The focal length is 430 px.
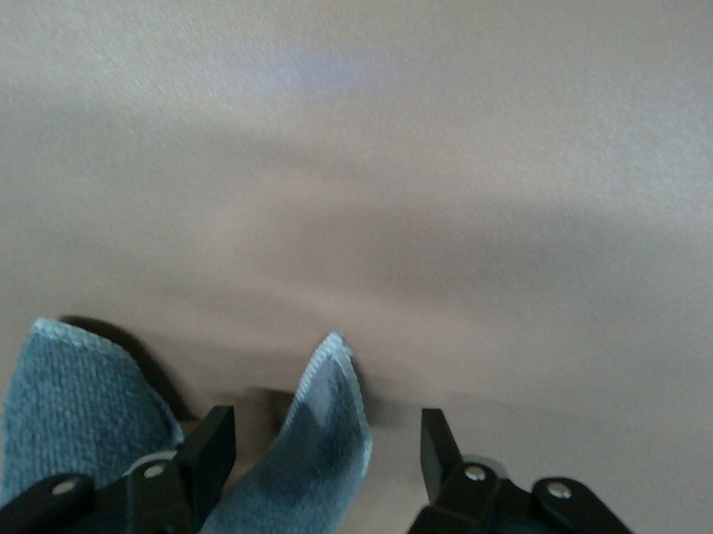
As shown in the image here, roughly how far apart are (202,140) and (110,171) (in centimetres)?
3.5

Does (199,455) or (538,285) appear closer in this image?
(199,455)

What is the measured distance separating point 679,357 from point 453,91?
0.436 ft

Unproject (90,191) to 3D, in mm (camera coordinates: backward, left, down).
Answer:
(-150, 95, -27)

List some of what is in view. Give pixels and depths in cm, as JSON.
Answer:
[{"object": "towel", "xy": [331, 418], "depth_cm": 15.8}]

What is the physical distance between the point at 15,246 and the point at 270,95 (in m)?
0.109

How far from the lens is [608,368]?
167 millimetres

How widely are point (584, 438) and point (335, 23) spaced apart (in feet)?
0.597

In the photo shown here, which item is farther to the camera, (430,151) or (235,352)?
(235,352)

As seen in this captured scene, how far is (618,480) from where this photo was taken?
18.0cm

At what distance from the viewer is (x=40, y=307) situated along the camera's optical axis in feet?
0.533

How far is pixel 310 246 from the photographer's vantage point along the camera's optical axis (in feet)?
0.508

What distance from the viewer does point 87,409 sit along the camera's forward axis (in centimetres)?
14.0

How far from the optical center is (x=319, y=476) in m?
0.154

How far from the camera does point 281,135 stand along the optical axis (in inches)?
5.70

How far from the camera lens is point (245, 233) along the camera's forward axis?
0.505 ft

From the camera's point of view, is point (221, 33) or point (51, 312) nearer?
point (221, 33)

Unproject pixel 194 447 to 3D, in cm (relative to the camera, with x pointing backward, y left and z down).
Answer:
(-12.5, 4.8, 5.2)
